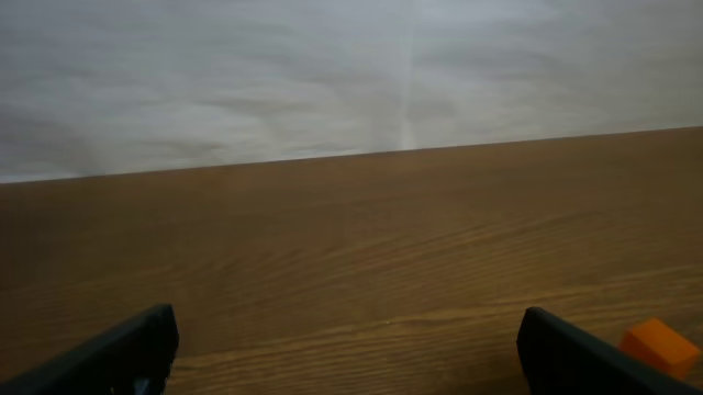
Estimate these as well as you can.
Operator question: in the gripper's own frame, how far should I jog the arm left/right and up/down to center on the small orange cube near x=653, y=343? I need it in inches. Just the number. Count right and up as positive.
[7.4, -4.2]
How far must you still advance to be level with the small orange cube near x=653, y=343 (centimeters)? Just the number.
9.9
